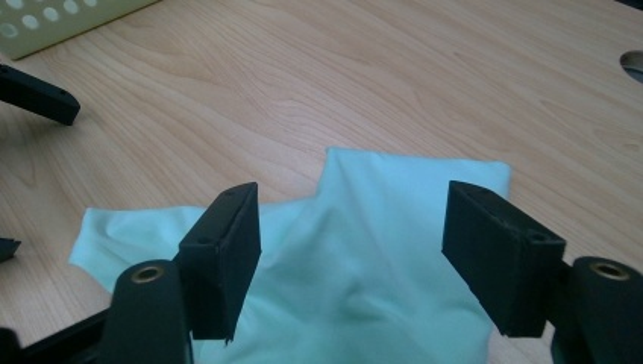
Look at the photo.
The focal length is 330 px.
How far is the point at (335, 37) from me, looking through this camera, in meters? -> 0.279
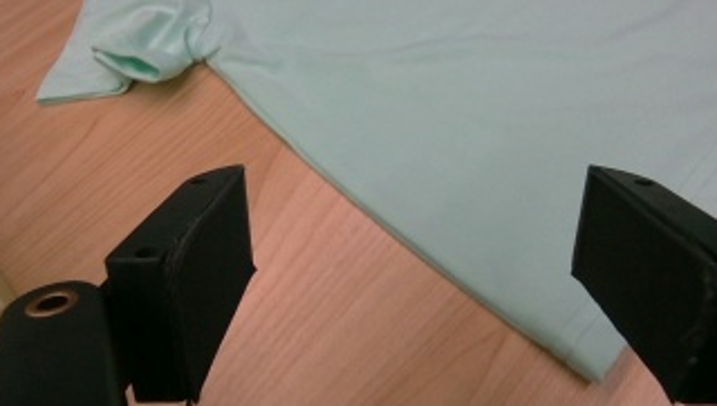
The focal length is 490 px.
How far is the point at (399, 317) from me, looking through this camera, in meters? -> 0.182
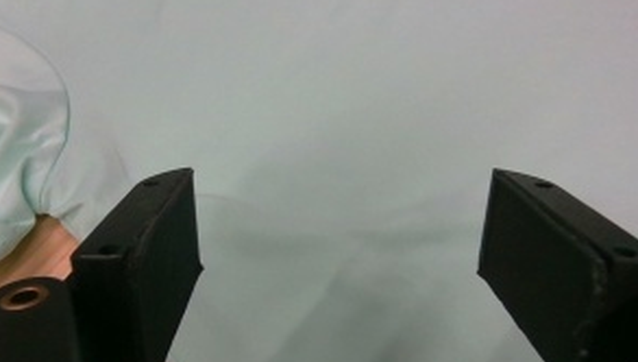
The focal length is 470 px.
How far is the point at (99, 271) from me, looking through this camera, in meters? -> 0.070
